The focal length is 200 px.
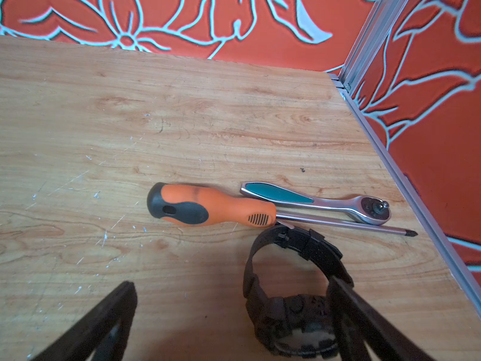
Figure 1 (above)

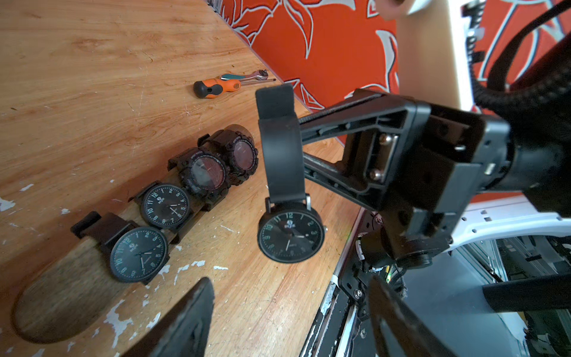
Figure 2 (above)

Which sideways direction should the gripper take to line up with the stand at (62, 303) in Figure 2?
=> left
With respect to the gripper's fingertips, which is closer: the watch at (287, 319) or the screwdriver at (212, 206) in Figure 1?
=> watch
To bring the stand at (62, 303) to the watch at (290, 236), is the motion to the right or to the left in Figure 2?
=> right
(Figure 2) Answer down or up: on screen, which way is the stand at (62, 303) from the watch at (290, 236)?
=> down
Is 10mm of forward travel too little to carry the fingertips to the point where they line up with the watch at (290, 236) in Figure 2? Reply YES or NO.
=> YES
